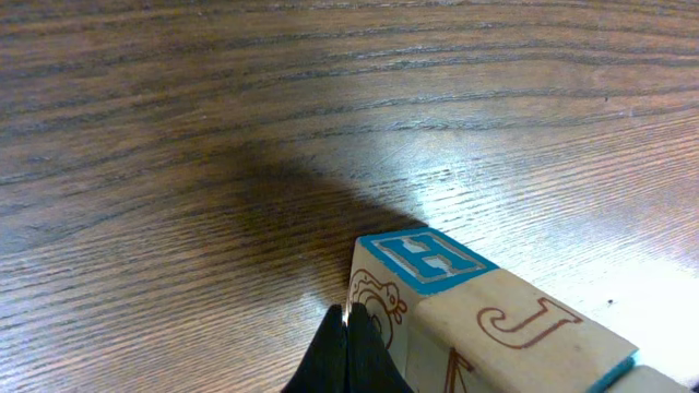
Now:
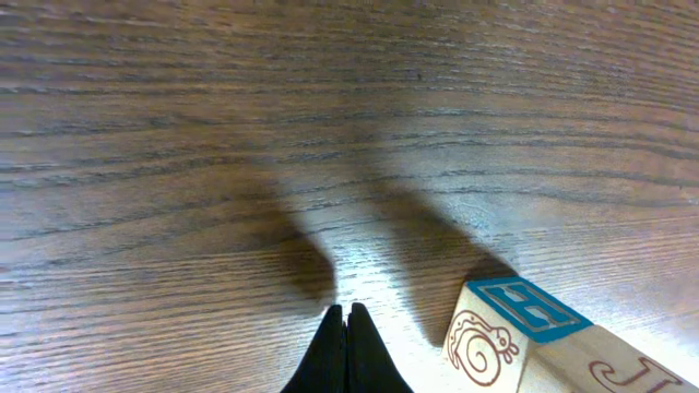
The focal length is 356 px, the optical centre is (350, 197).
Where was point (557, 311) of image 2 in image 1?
[462, 258]
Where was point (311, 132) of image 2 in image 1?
[68, 89]
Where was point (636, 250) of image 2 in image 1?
[569, 177]
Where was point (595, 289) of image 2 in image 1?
[531, 227]
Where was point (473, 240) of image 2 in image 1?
[354, 193]
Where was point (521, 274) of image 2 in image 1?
[430, 223]
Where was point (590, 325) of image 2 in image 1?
[494, 269]
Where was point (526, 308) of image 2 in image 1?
[425, 258]
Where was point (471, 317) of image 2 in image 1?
[364, 276]
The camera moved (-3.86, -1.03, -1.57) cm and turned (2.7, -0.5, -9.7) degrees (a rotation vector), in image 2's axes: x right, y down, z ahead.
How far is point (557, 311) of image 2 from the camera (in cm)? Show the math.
Match in image 1: (462, 258)
Lens distortion: small
Corrected for the turn = (462, 258) rotated by (-2.7, 0.5, 9.7) degrees = (453, 294)
Shift in x = 453 - 557 = -104 px
Pixels from centre = 453 - 350 = 103 px
Depth = (focal length × move right - pixels from centre × move ahead) / shift = (356 × (-3.86) - 103 × (-1.57)) / (-104) = (-1374.16 - (-161.71)) / (-104) = -1212.45 / (-104) = 11.7 cm
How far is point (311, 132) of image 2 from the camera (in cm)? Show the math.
Match in image 1: (68, 89)
Lens distortion: small
Corrected for the turn = (68, 89) rotated by (-2.7, 0.5, 9.7) degrees = (98, 63)
Shift in x = 98 - 311 = -213 px
Pixels from centre = 98 - 350 = -252 px
Depth = (focal length × move right - pixels from centre × move ahead) / shift = (356 × (-3.86) - (-252) × (-1.57)) / (-213) = (-1374.16 - 395.64) / (-213) = -1769.8 / (-213) = 8.3 cm
